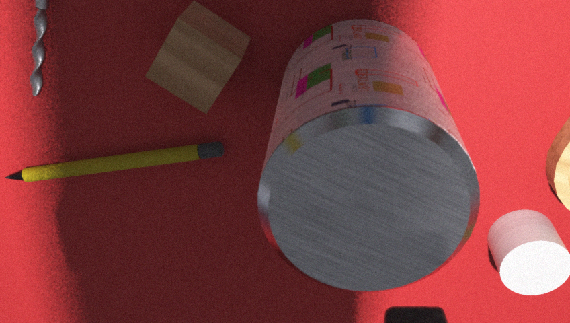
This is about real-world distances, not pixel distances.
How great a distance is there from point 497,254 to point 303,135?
172 millimetres

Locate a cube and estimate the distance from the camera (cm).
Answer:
(198, 56), 25.0 cm

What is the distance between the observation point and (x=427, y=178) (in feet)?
0.593

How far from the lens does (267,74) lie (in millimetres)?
285

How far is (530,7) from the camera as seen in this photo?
25.9 centimetres

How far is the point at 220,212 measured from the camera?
1.073ft

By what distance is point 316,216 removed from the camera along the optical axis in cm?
19.1

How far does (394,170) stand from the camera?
0.591 ft

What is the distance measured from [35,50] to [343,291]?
0.713 ft

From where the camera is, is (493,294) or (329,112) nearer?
(329,112)

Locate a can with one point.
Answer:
[365,163]

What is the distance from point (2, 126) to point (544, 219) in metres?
0.297

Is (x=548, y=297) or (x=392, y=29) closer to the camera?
(x=392, y=29)

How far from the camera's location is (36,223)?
34.1 centimetres

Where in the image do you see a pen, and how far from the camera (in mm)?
(120,162), 307 mm

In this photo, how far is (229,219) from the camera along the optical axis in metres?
0.329

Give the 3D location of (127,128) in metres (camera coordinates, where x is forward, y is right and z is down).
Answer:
(0.305, -0.084, -0.018)

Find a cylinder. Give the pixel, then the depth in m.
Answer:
[528,252], 0.290 m

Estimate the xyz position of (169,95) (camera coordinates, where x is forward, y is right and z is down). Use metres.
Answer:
(0.294, -0.059, -0.034)

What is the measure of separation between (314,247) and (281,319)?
18.1 centimetres

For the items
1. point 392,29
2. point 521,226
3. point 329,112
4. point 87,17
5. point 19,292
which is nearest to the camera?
point 329,112
